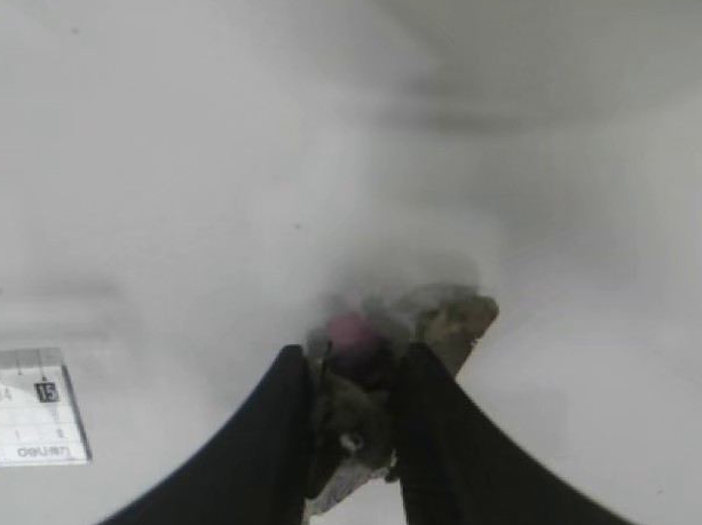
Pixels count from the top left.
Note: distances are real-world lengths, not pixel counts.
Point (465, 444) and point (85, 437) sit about 9.9 cm from each other.
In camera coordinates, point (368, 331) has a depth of 12.5 cm.
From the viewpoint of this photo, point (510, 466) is 7.5 cm away.
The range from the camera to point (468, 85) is 10.7 cm.
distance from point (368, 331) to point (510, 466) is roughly 5.4 cm
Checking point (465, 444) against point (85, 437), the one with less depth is point (465, 444).
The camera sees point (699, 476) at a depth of 13.5 cm.
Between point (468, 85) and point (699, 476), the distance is 10.8 cm.
